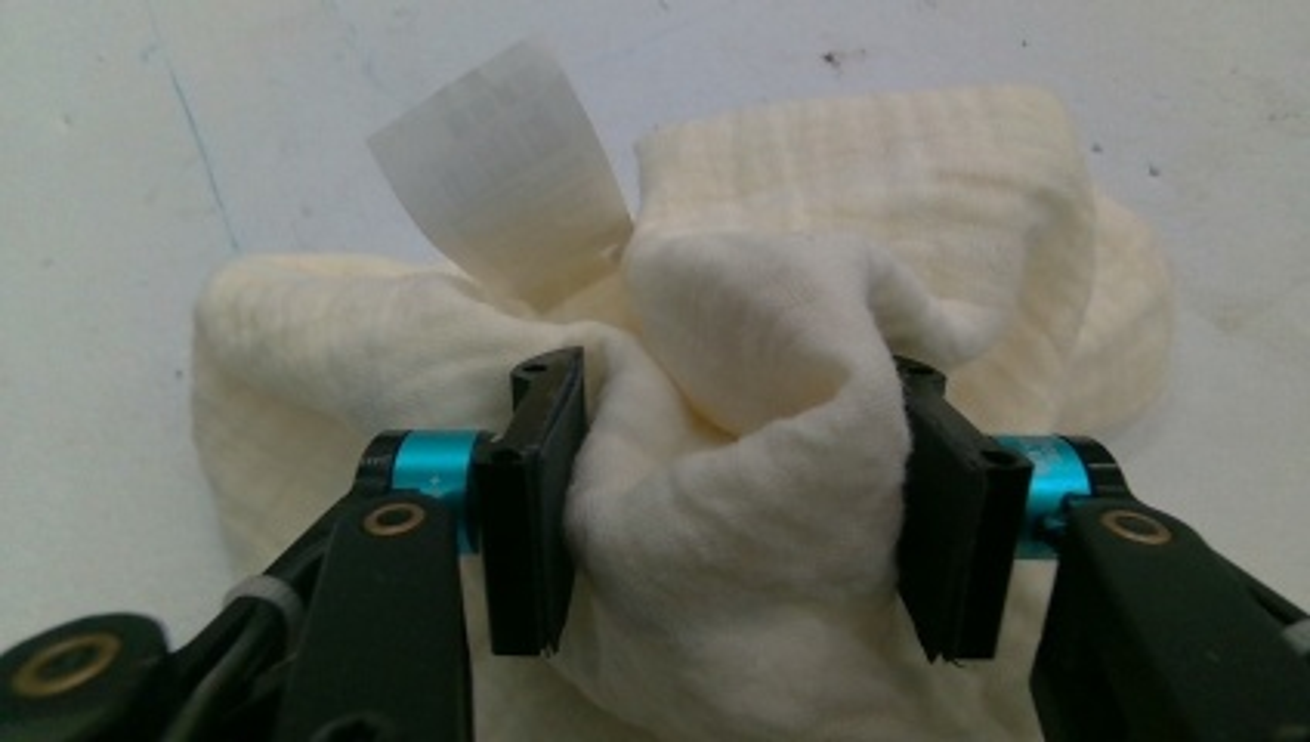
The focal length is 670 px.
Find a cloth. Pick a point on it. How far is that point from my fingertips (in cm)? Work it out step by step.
Where the fingertips would meet: at (712, 415), depth ≈ 11.4 cm
Cloth: at (721, 533), depth ≈ 7.9 cm
Ahead = object depth - fingertip depth = 7.9 - 11.4 = -3.5 cm
Right of the fingertips ≈ -0.2 cm
Down from the fingertips ≈ 1.2 cm
Straight-line distance = √(ahead² + right² + down²) = √((-3.5)² + (-0.2)² + 1.2²) = 3.7 cm
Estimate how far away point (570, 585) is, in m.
0.085
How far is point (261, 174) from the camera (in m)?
0.188
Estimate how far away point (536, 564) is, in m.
0.073
